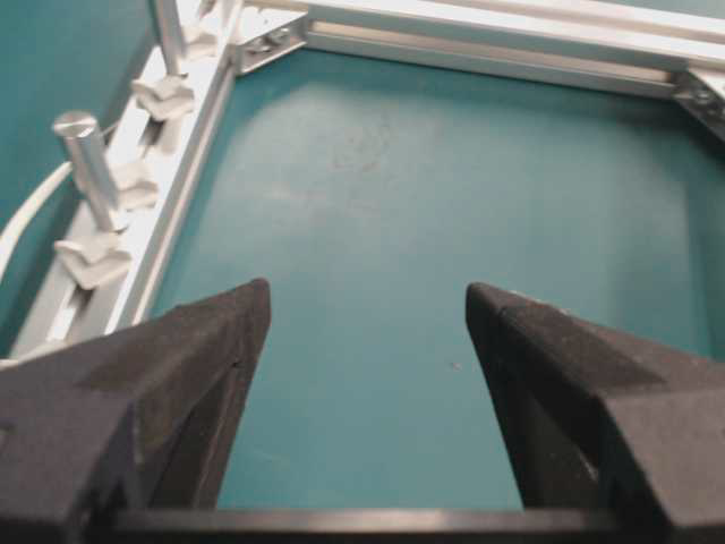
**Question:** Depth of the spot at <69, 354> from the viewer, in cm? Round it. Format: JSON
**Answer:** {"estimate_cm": 10}

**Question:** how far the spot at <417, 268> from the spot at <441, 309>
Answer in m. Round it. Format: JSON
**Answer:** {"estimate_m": 0.02}

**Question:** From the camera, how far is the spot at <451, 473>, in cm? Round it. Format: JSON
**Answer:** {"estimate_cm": 25}

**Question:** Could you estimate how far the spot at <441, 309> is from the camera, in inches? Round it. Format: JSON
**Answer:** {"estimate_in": 11}

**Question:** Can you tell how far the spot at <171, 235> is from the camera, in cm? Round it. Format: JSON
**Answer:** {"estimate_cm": 28}

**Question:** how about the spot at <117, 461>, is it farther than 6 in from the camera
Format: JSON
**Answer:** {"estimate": false}

